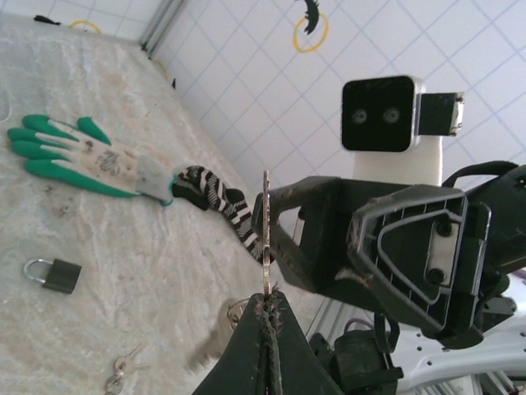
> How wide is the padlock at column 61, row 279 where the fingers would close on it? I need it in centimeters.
2.9 cm
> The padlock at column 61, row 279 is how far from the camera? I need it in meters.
0.333 m
